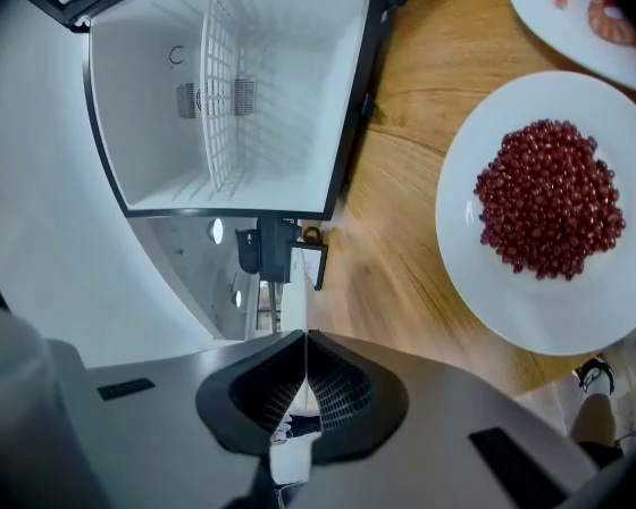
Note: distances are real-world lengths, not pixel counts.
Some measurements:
Operator: Please estimate how far point column 403, row 215 lies from point column 223, row 205.
Robot: Approx. 11.5 inches.
Operator: Distance from camera to point column 172, row 347: does it exceed 180 inches? Write 1 for yes and 0 for no.
Robot: 0
Operator: How far is point column 403, row 215 from me, looking through this camera?
Robot: Approx. 7.2 inches.
